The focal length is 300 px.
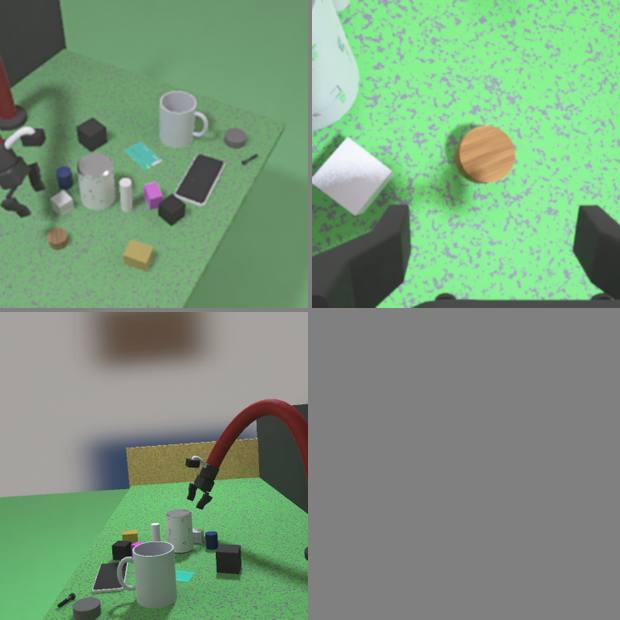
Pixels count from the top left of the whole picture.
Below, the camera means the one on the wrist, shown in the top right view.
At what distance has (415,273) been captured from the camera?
0.683 ft

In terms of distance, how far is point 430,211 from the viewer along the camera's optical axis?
21.6cm

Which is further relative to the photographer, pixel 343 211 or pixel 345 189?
pixel 343 211

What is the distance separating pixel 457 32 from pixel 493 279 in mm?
189

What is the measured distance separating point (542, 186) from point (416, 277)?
0.12 m

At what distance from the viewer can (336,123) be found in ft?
0.70

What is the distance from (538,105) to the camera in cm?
24.3

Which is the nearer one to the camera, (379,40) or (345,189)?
(345,189)

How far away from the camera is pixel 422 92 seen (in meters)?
0.23

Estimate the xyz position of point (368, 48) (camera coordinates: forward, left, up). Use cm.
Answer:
(22.4, 7.3, 7.9)

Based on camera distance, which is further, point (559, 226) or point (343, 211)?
point (559, 226)

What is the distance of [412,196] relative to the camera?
0.706 ft

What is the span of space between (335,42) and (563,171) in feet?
0.59

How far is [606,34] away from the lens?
26.4 centimetres

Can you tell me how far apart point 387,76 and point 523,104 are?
0.11 metres

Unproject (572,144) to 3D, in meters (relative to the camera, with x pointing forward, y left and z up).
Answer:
(0.244, -0.085, 0.008)

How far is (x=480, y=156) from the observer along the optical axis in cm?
20.5
